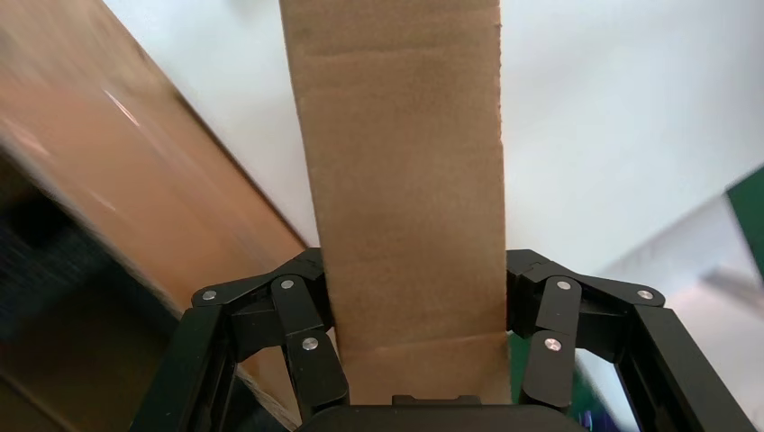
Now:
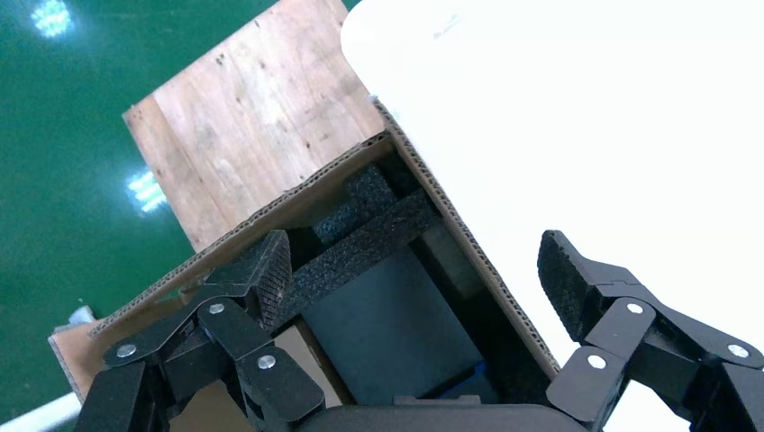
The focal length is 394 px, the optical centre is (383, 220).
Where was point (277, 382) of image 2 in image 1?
on the gripper
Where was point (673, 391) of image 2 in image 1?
on the gripper
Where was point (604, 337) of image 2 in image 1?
on the gripper
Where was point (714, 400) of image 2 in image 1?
on the gripper
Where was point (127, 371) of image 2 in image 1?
on the gripper
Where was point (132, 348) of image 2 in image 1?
on the gripper
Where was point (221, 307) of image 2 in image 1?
on the gripper
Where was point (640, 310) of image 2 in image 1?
on the gripper
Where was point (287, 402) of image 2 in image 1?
on the gripper
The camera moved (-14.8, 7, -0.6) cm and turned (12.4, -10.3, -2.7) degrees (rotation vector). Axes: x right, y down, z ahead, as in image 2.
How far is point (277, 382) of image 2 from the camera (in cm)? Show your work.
Same point in image 1: it moves with the camera, so can't triangulate
Depth by eye ≈ 8.2 cm
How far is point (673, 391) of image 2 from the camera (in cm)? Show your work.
Same point in image 1: it moves with the camera, so can't triangulate
Depth by eye ≈ 9.9 cm
